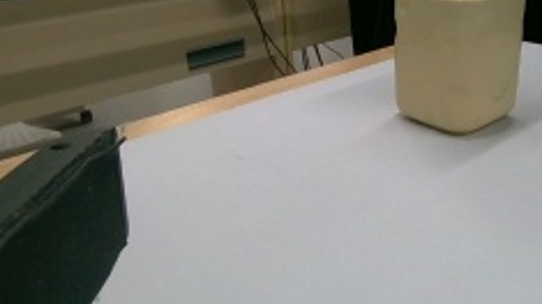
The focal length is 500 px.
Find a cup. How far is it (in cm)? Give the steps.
Position in the image: (457, 17)
Edges: (395, 57), (520, 57)
Size in pixels = 520 - 395 = 125 px
True size ≈ 9.8 cm
Distance = focal length · true size / size in pixels = 500 · 9.8 / 125 = 39.2 cm
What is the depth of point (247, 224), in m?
0.307
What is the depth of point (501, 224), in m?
0.289
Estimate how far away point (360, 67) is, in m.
0.593
